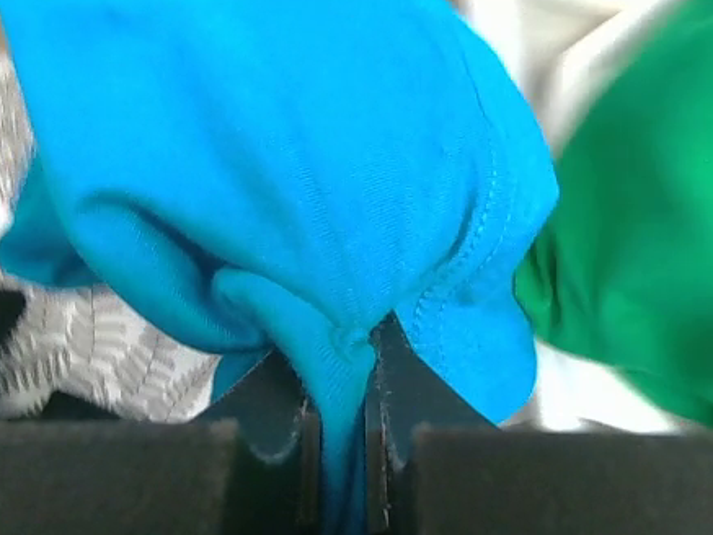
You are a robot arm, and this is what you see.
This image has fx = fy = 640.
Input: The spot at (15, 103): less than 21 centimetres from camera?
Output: No
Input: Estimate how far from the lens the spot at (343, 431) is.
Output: 8.9 centimetres
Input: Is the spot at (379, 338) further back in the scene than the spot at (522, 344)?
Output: No
